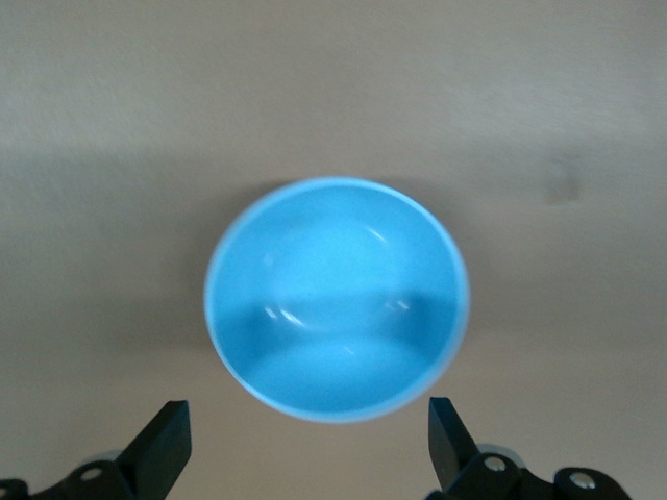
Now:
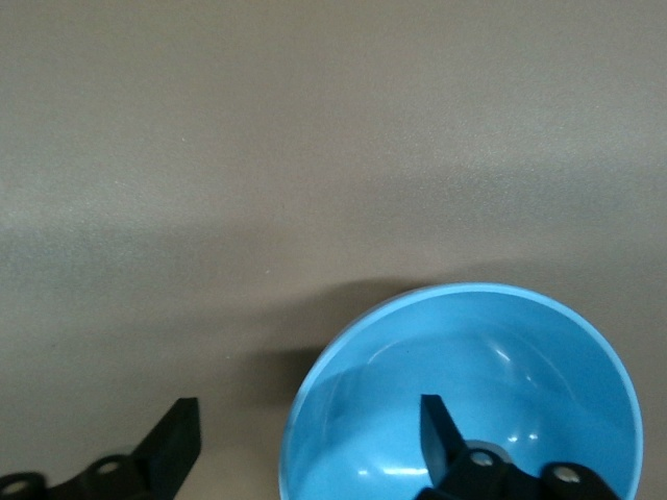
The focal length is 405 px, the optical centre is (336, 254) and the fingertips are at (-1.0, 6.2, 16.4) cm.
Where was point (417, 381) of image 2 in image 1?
[316, 255]
